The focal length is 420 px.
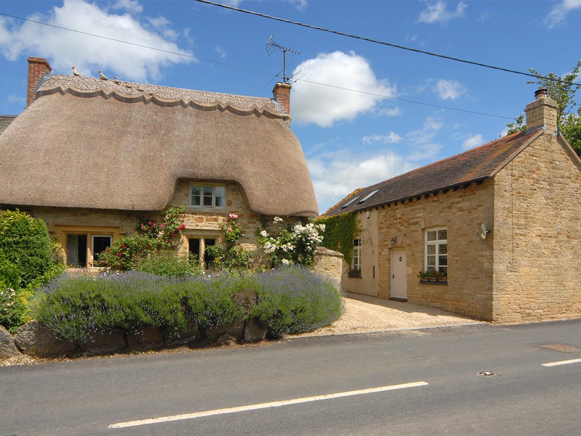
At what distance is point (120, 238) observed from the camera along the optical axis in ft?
35.4

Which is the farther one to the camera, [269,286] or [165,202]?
[165,202]

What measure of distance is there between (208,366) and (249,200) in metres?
5.70

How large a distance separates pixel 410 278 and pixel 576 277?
4.57 metres

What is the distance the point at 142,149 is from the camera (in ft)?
37.0

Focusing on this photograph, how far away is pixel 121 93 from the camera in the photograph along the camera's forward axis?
1271cm

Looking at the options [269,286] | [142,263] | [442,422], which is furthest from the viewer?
[142,263]

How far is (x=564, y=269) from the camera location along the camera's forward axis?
37.8ft

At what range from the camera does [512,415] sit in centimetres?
418

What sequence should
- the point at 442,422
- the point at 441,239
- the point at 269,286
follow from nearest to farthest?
1. the point at 442,422
2. the point at 269,286
3. the point at 441,239

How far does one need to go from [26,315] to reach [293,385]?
498cm

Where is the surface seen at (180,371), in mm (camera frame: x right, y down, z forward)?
(-1554, 2167, 5880)

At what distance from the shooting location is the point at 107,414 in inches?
170

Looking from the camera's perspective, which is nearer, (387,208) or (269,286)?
(269,286)

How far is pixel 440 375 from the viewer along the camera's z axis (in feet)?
18.4

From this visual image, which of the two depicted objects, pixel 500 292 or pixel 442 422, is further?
pixel 500 292

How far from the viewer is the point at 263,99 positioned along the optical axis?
15.0 m

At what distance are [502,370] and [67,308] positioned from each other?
264 inches

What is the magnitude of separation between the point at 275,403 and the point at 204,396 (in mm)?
869

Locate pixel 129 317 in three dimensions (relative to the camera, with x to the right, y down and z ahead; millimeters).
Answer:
(-2638, 1625, 6855)

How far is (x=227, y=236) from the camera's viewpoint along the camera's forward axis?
1148cm

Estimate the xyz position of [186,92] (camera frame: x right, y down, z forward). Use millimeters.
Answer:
(-3655, -4410, 14643)

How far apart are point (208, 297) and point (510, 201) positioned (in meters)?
8.11
